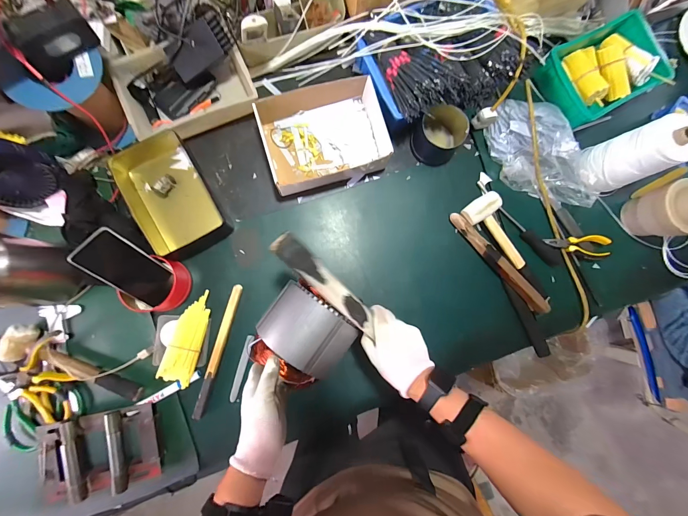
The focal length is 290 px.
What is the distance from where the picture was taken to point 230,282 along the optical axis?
61.3 centimetres

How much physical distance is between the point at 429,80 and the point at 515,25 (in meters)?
0.210

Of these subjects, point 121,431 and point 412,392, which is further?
point 121,431

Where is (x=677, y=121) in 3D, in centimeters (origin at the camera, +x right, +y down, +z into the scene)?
(61.4, -25.2, 53.7)

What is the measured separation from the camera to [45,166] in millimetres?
543

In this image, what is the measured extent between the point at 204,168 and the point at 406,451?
689mm

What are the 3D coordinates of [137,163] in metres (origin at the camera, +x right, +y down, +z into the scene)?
(-0.434, -0.197, 0.612)

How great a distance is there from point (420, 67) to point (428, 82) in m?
0.033

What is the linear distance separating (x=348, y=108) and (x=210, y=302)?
51.4 centimetres

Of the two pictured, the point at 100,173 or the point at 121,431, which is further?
the point at 100,173

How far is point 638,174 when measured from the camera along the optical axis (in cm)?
62.2

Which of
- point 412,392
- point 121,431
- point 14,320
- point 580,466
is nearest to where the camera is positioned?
point 412,392

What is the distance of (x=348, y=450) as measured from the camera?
58.6cm

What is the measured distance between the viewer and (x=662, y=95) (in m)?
0.788

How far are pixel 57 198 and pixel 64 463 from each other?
1.577 feet

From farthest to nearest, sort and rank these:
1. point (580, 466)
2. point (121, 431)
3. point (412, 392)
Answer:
point (580, 466) > point (121, 431) > point (412, 392)

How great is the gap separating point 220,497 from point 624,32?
3.969 ft

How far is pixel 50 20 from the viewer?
0.444 metres

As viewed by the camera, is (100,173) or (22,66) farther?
(100,173)

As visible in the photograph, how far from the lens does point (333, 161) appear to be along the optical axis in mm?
644

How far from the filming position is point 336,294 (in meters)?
0.436

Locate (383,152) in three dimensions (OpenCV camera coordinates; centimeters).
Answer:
(8.7, -23.4, 64.6)

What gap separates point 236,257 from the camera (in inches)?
24.34
